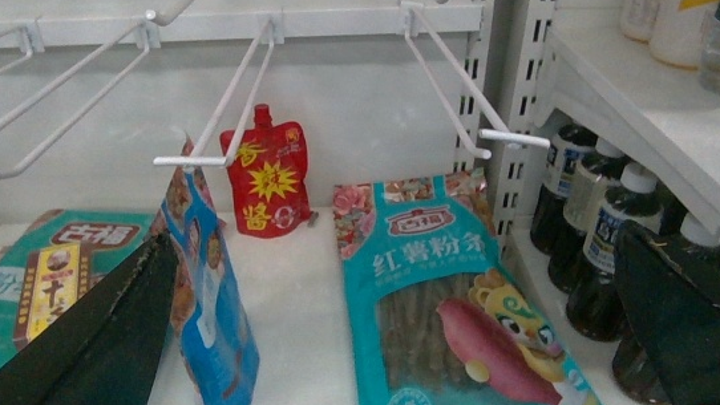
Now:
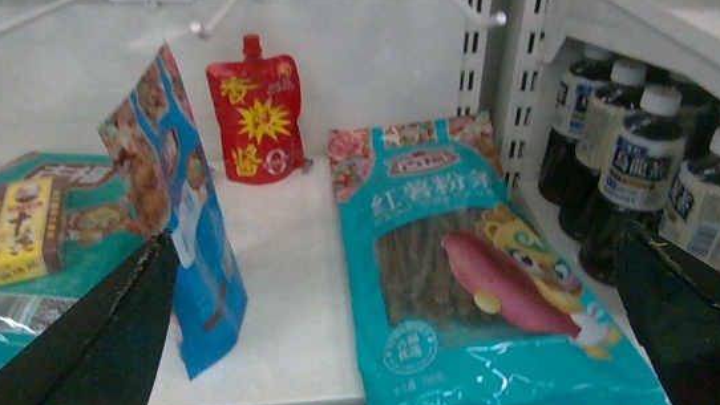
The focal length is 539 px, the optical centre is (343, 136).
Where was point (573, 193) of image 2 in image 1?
[561, 248]
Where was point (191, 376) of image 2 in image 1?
out of view
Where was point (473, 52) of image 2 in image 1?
[469, 113]
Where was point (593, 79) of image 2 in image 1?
[580, 144]
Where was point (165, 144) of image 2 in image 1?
[189, 236]
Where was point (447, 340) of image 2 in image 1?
out of view
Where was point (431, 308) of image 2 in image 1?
[426, 374]
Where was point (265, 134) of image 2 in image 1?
[273, 193]
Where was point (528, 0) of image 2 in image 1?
[520, 67]
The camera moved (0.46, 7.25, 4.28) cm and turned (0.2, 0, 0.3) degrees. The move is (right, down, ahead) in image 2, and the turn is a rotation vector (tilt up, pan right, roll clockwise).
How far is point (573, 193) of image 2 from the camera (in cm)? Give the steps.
In image 1: (561, 248)
Lens distortion: small
With the camera's turn undone = (561, 248) rotated by (-0.2, 0, -0.3) degrees = (562, 249)
Parallax in y = 249 − 193 = 56 px
Pixels from centre = 249 − 136 = 113 px
Depth = (focal length × move down − pixels from centre × move ahead) ÷ parallax = (539 × 7.25 − 113 × 4.28) ÷ 56 = (3907.75 − 483.64) ÷ 56 = 3424.11 ÷ 56 = 61.1 cm
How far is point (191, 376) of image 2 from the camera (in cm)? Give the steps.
In image 1: out of view, so can't triangulate
Estimated depth ≈ 40.1 cm
